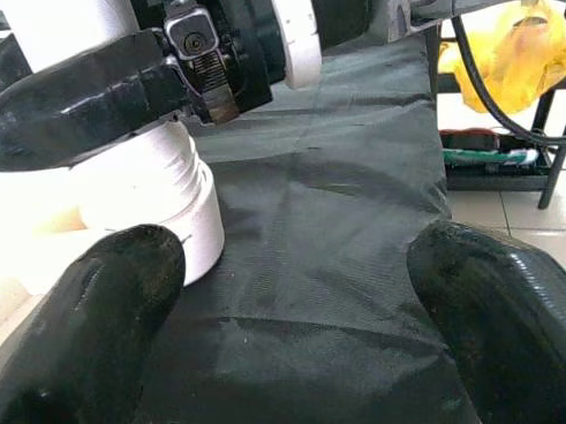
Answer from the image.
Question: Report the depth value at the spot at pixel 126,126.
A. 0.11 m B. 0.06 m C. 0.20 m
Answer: A. 0.11 m

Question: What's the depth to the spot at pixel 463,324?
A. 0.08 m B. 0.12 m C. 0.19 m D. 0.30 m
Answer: A. 0.08 m

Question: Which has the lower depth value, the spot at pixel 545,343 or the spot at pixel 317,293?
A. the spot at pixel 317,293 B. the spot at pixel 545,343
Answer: B. the spot at pixel 545,343

